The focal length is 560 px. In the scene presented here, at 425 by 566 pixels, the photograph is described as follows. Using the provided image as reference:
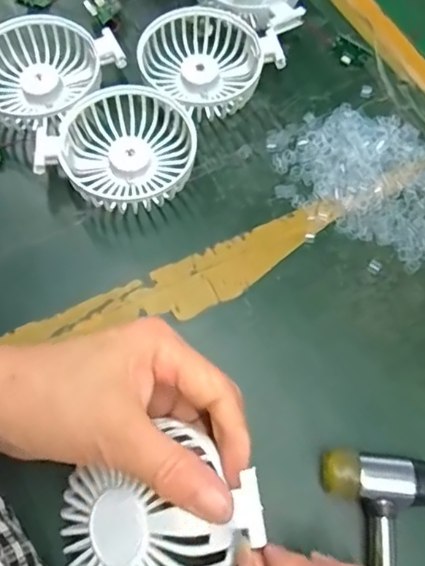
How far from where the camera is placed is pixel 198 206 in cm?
38.4

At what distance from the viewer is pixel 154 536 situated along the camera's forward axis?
25.4 cm

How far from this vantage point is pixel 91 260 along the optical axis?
1.225ft

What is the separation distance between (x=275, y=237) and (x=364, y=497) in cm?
16.3

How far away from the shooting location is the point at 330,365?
35.3 centimetres

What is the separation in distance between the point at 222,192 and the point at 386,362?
0.154m

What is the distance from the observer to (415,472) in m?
0.307

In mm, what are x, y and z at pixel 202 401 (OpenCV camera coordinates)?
(-4, 53, 262)

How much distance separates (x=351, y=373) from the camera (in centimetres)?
35.1

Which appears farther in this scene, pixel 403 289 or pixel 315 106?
pixel 315 106

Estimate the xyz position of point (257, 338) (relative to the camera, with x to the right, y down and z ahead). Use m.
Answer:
(0.028, 0.034, 0.356)

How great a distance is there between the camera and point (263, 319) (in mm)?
358

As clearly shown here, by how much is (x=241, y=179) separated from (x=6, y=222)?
162 mm

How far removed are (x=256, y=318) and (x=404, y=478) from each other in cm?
12.0

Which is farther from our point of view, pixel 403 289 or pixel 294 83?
pixel 294 83

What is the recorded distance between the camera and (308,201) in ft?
1.259

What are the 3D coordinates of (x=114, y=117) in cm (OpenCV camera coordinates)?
(-7.1, -12.0, 39.7)

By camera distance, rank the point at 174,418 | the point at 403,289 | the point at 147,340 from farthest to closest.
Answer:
the point at 403,289, the point at 174,418, the point at 147,340

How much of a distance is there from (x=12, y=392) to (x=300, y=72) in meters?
0.318

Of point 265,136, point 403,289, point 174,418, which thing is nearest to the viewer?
point 174,418

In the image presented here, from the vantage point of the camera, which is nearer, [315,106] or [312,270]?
[312,270]

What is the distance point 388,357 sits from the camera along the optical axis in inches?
13.83

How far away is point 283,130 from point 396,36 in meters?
0.146
